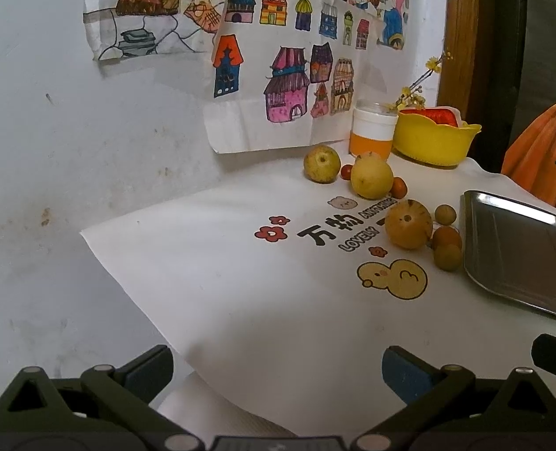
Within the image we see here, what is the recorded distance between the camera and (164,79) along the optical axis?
320 mm

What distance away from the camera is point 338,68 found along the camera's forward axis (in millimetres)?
499

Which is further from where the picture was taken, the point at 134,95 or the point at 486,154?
the point at 486,154

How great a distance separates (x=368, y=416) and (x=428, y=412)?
11.2 cm

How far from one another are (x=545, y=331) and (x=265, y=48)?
0.45 m

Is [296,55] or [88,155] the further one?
[296,55]

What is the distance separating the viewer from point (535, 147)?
701 mm

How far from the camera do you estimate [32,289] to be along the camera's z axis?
28.2 cm

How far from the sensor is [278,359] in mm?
191

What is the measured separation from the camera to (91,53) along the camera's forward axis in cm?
24.9

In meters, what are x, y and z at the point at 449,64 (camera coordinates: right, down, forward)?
(0.403, -0.399, 0.637)

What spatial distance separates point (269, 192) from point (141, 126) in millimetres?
179

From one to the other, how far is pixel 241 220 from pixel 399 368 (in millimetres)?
259

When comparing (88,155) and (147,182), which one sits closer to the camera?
(88,155)

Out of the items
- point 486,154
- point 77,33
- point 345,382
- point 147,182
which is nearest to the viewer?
point 345,382

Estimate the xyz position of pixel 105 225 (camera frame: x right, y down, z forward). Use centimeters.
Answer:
(-18.5, -0.5, 31.8)

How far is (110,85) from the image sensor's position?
0.28m

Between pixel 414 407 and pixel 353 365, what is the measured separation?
5.14 inches

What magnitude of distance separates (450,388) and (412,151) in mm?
605

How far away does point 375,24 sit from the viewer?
1.717 ft

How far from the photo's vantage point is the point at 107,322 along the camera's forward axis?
14.40 inches

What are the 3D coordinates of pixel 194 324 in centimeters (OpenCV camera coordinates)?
(-5.8, 6.7, 21.3)

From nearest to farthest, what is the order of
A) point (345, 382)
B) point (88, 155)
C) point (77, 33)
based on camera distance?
1. point (345, 382)
2. point (77, 33)
3. point (88, 155)
